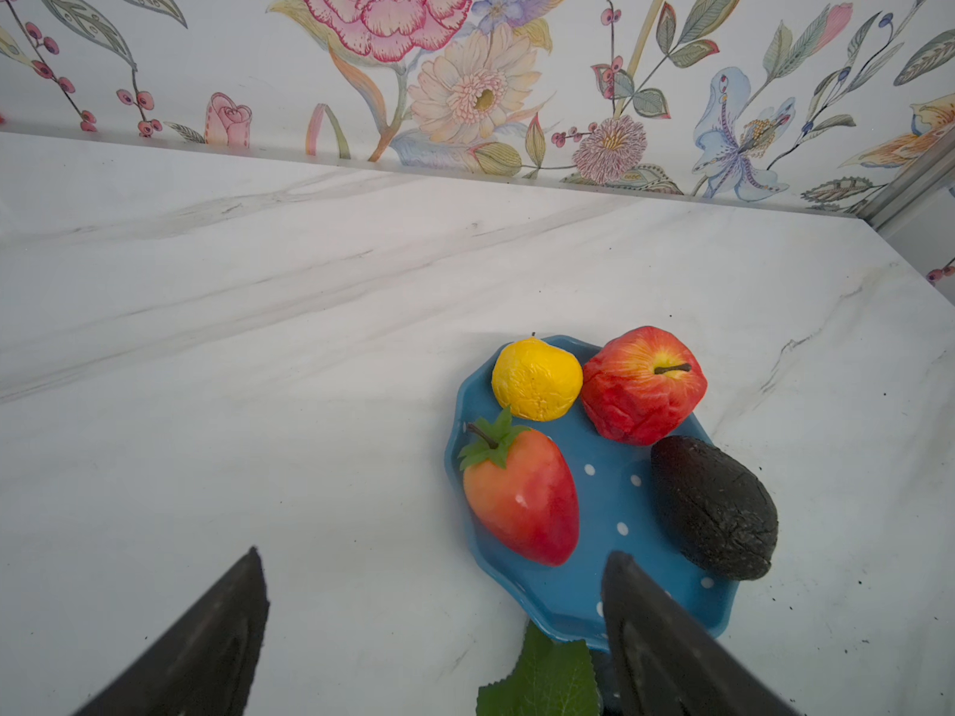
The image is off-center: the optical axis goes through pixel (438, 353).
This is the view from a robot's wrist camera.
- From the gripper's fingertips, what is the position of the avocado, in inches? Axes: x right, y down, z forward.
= (5.9, 1.1, 4.8)
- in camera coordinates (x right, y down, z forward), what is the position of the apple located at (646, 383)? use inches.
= (5.0, 0.8, 9.5)
